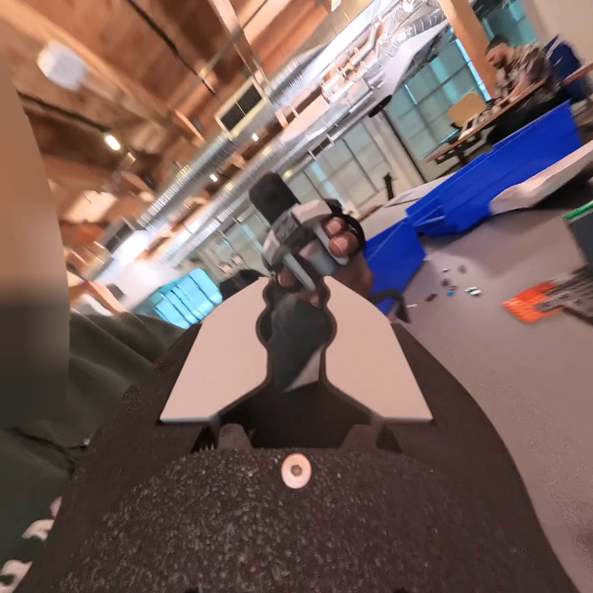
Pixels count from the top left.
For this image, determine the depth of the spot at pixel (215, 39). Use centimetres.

about 294.5 cm

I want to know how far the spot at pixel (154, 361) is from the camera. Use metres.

about 0.355 m

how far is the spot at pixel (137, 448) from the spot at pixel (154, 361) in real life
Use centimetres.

about 34.7 cm

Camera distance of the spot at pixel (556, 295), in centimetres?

about 25.2 cm

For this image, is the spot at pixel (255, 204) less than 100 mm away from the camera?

no

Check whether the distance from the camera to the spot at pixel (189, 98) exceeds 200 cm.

yes

